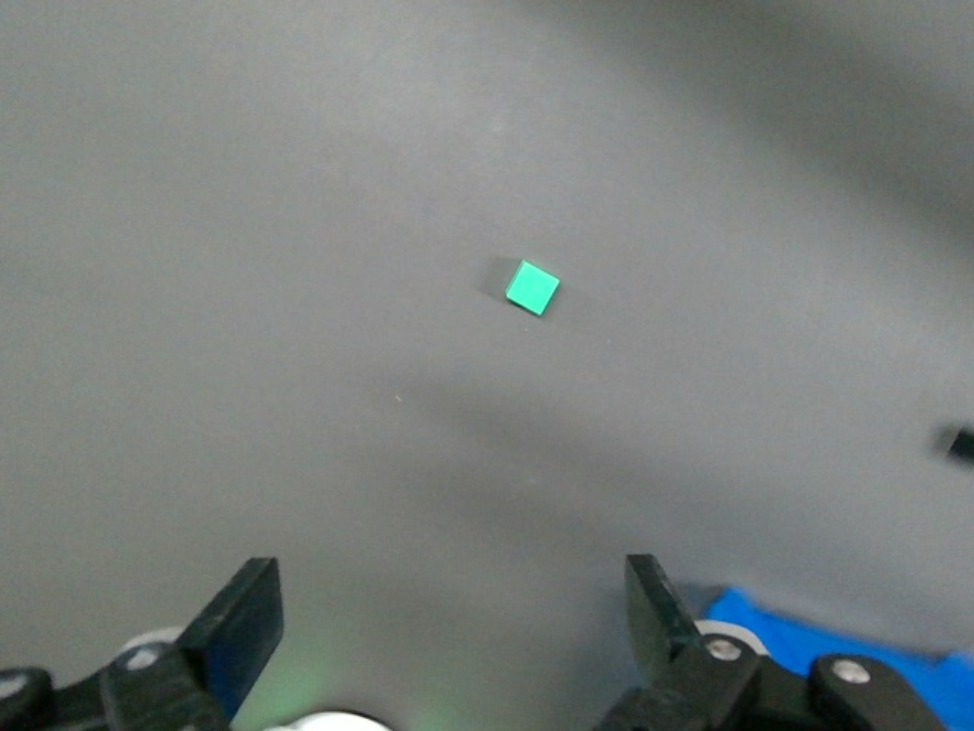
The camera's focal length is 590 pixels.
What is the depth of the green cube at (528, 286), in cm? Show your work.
True size ~ 3.8 cm
Endpoints: (512, 277), (550, 298)
Size in pixels = sqrt((550 - 512)**2 + (298 - 277)**2) = 43 px
Distance = focal length * true size / size in pixels = 590 * 3.8 / 43 = 52.1 cm
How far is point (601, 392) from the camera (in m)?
0.58
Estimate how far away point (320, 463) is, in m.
0.60
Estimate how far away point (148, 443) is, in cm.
59.5
